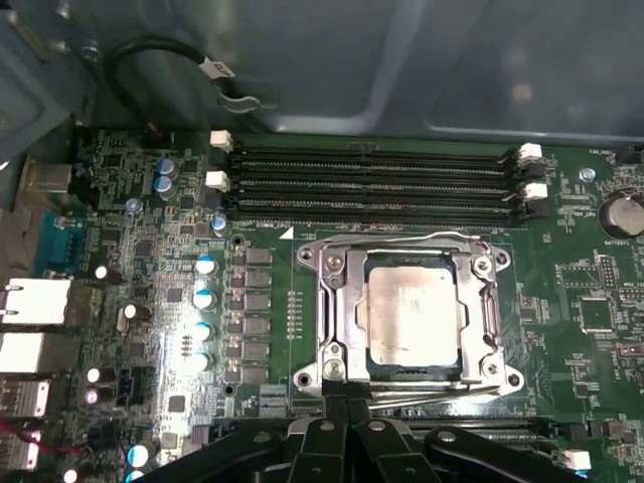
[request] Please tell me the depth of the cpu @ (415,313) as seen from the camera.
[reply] 7.0 inches
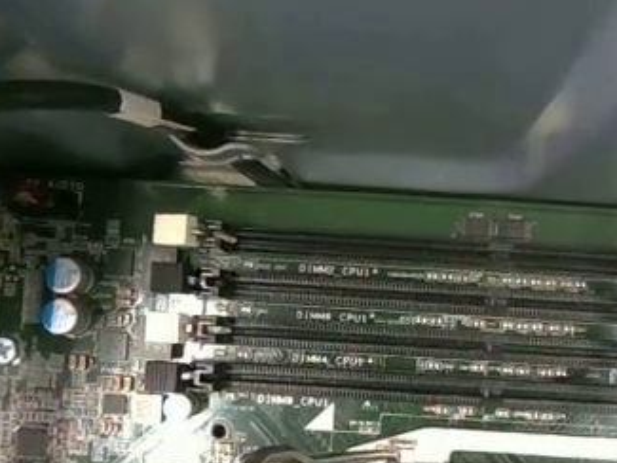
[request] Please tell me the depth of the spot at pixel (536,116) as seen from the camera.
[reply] 4.8 inches
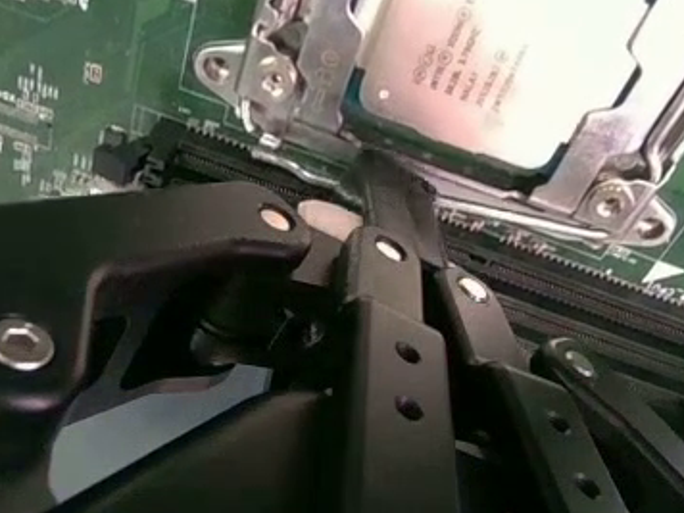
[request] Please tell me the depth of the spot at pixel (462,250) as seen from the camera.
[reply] 6.5 inches
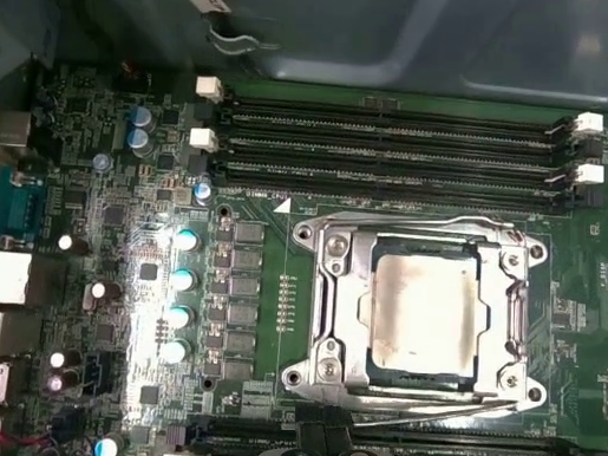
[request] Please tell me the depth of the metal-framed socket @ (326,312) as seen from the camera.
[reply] 7.0 inches
